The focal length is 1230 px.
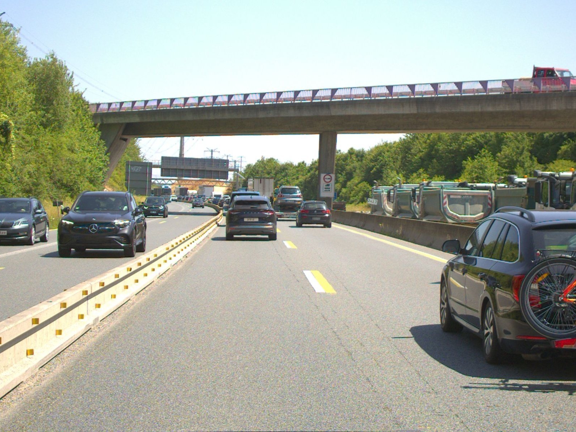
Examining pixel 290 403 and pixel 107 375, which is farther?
pixel 107 375

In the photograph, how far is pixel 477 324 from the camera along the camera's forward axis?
42.2 ft

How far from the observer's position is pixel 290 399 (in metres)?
9.34

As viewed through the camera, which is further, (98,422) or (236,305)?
(236,305)

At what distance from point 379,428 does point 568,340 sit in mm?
2178

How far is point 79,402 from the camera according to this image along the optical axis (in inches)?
358

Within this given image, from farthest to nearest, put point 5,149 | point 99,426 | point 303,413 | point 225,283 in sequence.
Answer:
point 5,149
point 225,283
point 303,413
point 99,426

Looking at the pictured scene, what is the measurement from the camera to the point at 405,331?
14.2m

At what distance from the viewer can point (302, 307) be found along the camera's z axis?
17.0m

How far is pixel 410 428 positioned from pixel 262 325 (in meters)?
6.41

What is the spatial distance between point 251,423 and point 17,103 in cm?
6460

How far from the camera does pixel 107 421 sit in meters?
8.37

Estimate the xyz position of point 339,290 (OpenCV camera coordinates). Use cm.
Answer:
(85, 121, 2027)

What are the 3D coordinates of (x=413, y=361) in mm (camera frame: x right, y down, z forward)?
(1182, 1360, 11621)

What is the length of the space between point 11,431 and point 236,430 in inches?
57.6

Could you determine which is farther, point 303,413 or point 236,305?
point 236,305

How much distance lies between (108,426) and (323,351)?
4404 millimetres

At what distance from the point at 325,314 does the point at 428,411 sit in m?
7.15

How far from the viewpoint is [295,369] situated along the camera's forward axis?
11.0 m

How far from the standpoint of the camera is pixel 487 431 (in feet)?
26.7

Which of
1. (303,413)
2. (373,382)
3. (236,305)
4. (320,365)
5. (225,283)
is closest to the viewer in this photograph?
(303,413)

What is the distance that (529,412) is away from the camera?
9.02 m

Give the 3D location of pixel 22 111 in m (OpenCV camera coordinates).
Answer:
(-14.51, -5.68, 67.19)
